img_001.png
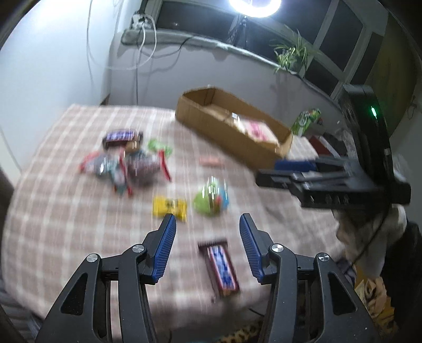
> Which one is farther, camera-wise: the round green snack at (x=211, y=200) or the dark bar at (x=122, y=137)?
the dark bar
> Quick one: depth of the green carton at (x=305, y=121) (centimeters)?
83.9 cm
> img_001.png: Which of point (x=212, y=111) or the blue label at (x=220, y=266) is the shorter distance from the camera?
the blue label at (x=220, y=266)
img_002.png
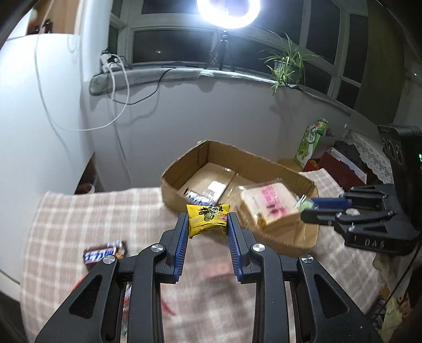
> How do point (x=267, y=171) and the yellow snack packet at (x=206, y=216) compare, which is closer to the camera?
the yellow snack packet at (x=206, y=216)
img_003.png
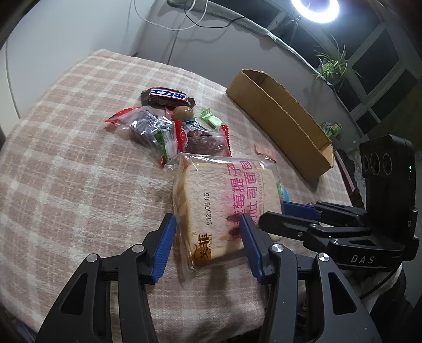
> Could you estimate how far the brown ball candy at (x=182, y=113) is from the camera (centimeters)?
19.7 cm
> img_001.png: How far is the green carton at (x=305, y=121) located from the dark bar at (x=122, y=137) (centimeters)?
99.7 cm
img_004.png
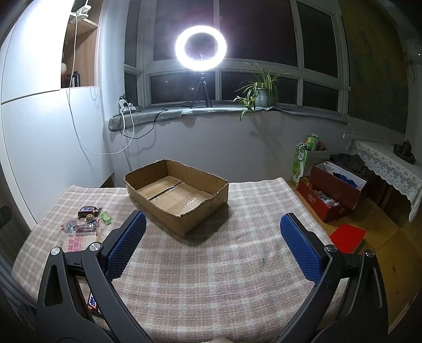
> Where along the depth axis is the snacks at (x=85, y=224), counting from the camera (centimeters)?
27.0 cm
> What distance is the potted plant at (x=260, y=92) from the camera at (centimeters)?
70.9 cm
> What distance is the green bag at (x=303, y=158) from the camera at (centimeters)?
80.6 cm
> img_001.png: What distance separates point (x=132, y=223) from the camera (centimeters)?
18.4 cm
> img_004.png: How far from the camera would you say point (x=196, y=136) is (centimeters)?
81.5 cm
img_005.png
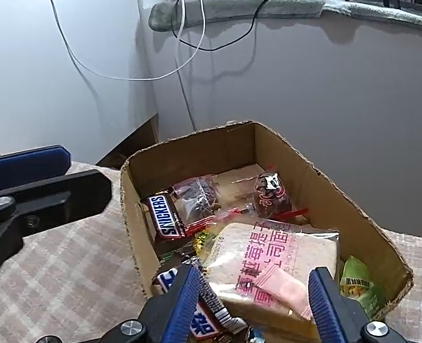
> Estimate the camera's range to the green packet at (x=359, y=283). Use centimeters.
18.8 cm
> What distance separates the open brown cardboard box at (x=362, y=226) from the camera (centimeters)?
20.5 cm
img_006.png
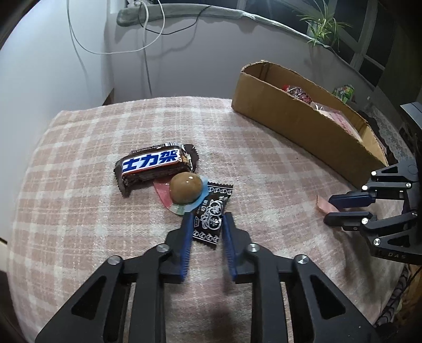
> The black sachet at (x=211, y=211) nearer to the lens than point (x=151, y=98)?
yep
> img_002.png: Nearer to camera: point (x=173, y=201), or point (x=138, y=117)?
point (x=173, y=201)
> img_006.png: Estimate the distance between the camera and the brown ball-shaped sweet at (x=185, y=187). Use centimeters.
12.4 cm
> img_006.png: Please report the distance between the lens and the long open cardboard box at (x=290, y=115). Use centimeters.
17.0 cm
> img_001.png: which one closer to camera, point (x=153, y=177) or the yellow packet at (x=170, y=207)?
the yellow packet at (x=170, y=207)
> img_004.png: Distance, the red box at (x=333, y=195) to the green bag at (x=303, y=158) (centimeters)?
27.0 cm
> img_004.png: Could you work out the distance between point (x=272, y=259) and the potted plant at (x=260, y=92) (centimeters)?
71.2 cm
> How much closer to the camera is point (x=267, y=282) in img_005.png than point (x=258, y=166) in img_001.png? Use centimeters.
11.8 cm
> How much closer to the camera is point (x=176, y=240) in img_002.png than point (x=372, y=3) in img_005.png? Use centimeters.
43.7 cm
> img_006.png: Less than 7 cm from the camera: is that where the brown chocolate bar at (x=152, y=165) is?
nope
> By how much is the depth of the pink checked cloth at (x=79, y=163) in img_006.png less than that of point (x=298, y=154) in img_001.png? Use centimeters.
30.2 cm
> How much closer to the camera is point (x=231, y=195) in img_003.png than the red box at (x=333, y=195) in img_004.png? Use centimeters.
50.9 cm
